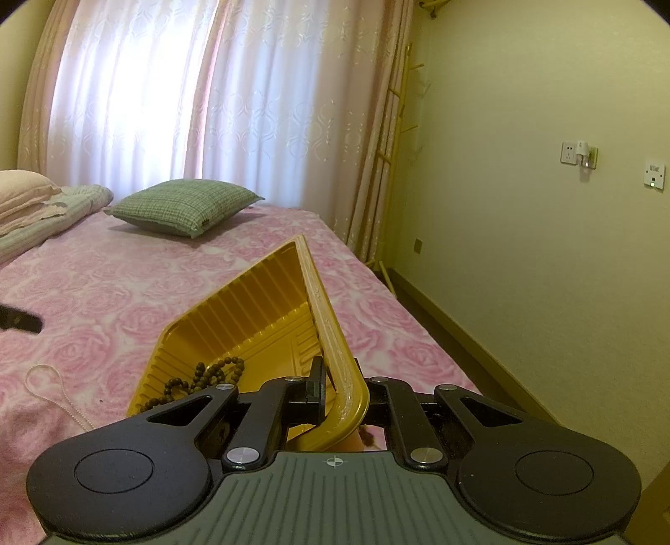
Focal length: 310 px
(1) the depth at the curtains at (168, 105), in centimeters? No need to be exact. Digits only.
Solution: 147
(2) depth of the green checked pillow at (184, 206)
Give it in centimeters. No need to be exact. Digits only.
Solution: 82
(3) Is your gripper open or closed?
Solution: At least partly open
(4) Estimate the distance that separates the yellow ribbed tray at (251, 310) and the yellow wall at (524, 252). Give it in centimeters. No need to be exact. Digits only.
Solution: 123
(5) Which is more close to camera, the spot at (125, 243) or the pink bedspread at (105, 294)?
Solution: pink bedspread at (105, 294)
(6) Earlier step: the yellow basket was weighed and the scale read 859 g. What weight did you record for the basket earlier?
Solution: 859 g
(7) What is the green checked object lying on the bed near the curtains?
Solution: It is a pillow.
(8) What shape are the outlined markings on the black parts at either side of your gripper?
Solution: Round
